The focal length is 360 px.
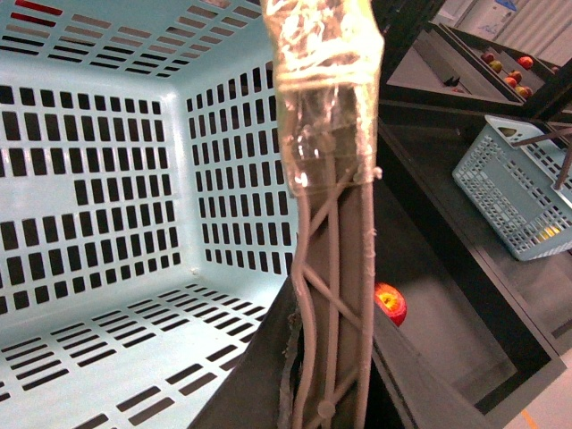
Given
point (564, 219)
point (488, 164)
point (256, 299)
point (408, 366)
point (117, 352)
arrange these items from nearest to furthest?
point (408, 366), point (117, 352), point (256, 299), point (564, 219), point (488, 164)

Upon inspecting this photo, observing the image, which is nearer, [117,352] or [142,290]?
[117,352]

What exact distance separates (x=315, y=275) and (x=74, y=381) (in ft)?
0.76

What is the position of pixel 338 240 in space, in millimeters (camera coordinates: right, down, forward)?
(10, 4, 68)

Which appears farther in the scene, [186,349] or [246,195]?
[246,195]

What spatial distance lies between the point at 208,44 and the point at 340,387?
28.5 centimetres

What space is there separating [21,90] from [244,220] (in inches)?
7.85

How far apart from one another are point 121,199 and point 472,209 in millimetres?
1010

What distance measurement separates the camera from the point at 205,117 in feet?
1.10

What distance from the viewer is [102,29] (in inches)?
9.60

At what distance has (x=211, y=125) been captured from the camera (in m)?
0.33

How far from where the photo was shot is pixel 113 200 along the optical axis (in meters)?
0.32

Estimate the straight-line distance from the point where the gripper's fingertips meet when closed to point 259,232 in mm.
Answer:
218

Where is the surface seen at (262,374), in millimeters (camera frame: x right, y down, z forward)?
(-4, 28, 64)

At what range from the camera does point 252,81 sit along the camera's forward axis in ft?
0.96

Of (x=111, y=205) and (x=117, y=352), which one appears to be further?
(x=111, y=205)

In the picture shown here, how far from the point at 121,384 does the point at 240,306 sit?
0.369 ft

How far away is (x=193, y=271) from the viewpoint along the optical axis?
36.8cm

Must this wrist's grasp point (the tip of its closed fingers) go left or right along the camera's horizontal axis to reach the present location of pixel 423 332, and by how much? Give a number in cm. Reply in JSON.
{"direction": "right", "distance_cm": 24.1}

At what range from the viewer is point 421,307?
68.5cm

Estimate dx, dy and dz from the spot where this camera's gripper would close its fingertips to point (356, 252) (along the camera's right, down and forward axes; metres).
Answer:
(0.003, -0.012, -0.034)

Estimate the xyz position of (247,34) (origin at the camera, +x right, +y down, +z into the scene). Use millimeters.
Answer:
(-29, -140, 270)

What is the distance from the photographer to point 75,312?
0.974ft

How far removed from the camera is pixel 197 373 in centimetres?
23.6

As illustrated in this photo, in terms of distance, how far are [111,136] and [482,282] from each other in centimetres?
73.1

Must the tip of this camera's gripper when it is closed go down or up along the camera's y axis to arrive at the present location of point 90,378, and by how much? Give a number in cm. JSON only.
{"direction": "down", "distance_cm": 8.4}

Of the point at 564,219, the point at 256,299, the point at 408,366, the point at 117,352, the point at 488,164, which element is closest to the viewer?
the point at 408,366
